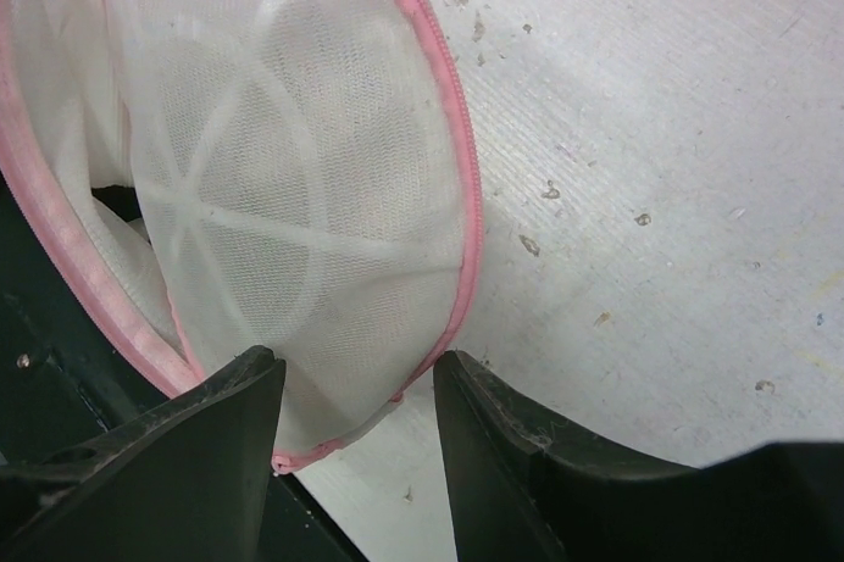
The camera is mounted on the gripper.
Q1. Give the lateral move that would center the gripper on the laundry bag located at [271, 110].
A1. Left 1.9 centimeters.

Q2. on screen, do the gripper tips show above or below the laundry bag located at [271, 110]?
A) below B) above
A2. A

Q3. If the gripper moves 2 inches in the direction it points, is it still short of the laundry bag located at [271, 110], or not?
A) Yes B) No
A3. B

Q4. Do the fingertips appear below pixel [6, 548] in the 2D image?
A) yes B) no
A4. B

